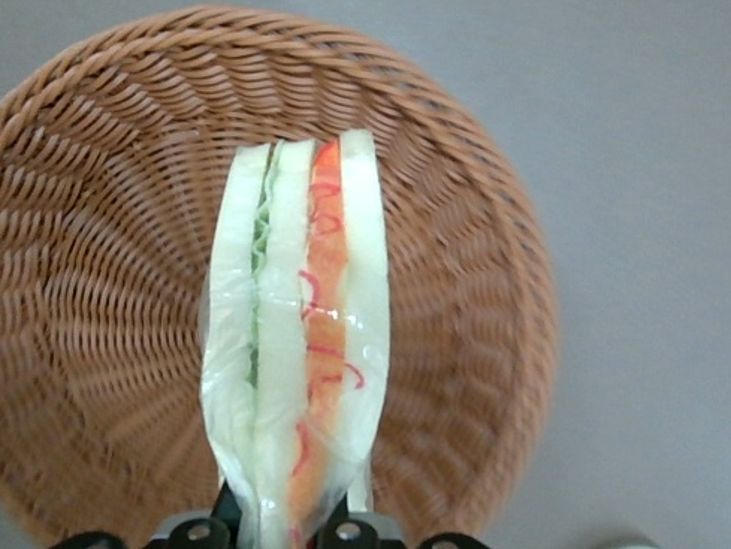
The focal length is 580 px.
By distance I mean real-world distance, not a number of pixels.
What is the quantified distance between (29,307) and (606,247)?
30.6cm

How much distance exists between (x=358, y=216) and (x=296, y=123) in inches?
5.54

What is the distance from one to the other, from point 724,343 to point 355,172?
261mm

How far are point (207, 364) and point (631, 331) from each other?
263mm

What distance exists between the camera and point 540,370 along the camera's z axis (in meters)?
0.262

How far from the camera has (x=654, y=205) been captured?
313 mm

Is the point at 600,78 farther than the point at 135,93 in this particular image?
Yes

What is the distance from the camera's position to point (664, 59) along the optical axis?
0.301 m

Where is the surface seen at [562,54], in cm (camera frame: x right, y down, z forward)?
(9.8, -11.0, 29.9)

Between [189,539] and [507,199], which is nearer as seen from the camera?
[189,539]

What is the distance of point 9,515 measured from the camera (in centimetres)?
27.1

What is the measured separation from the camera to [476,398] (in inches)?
11.51

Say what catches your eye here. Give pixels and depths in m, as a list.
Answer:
- sandwich [301, 368]: 0.137 m
- basket [48, 310]: 0.301 m

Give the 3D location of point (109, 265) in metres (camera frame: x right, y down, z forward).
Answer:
(-0.133, -0.005, 0.296)

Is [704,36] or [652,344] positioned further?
[652,344]

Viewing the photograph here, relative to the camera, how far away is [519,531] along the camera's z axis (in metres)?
0.342

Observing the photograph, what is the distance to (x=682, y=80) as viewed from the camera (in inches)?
11.93

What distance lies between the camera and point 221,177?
0.288 metres
